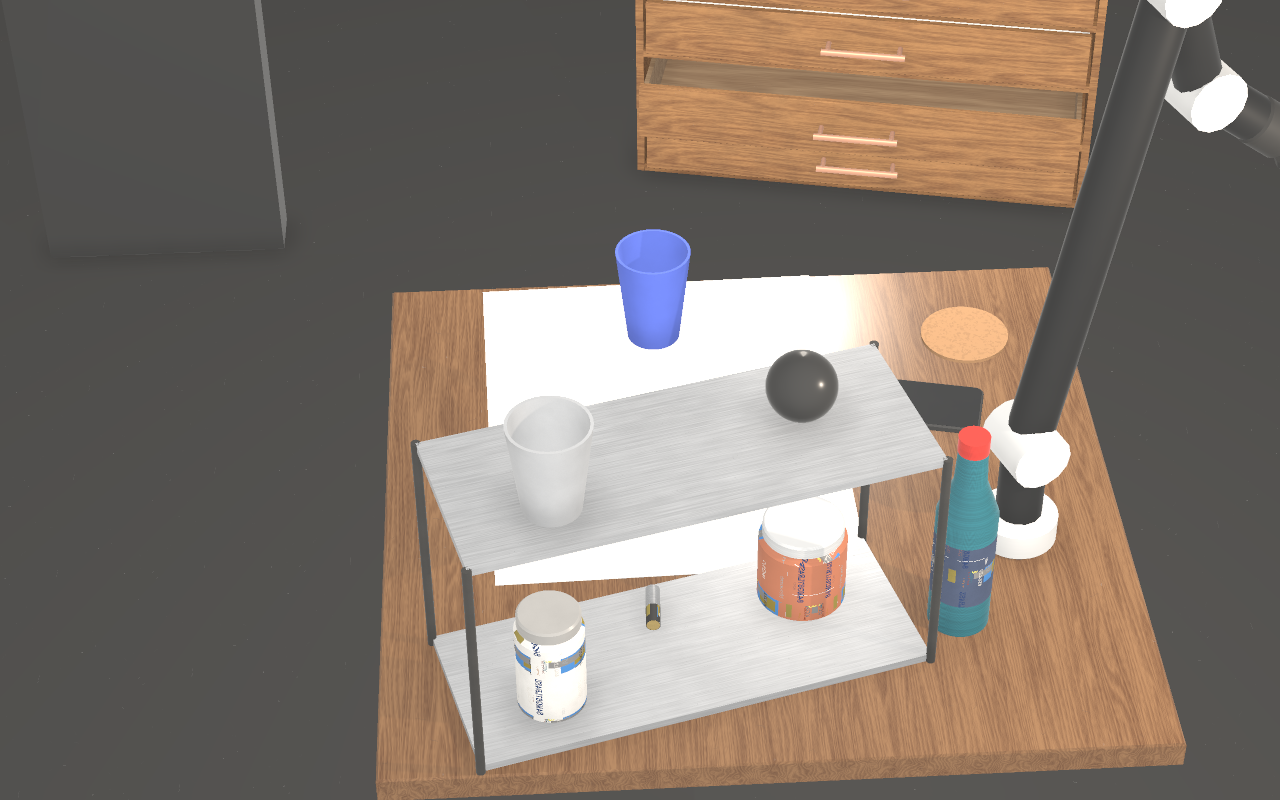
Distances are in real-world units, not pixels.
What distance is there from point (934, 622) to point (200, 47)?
6.734ft

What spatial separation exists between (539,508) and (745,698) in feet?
1.08

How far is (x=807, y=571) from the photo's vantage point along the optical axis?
2466 mm

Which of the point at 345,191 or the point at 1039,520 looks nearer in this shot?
the point at 1039,520

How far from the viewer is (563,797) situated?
3.41 m

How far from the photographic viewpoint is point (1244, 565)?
373.8 centimetres

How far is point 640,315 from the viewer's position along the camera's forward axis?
282.2 cm

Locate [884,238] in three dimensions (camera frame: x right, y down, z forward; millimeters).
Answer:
(411, -272, 4356)

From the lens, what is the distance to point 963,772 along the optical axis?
240.9cm

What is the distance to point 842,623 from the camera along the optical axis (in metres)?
2.51

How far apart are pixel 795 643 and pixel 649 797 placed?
97.0 cm

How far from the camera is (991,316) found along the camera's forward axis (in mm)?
2890

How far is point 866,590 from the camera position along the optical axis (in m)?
2.55

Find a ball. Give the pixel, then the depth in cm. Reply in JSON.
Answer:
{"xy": [801, 386], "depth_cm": 231.8}

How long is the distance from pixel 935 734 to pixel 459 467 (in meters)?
0.51

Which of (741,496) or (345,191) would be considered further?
(345,191)

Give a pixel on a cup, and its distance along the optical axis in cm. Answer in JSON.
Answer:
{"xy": [653, 285], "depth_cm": 278.6}

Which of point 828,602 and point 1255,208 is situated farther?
point 1255,208

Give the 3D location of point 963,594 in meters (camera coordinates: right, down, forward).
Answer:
(0.309, 0.186, 2.473)
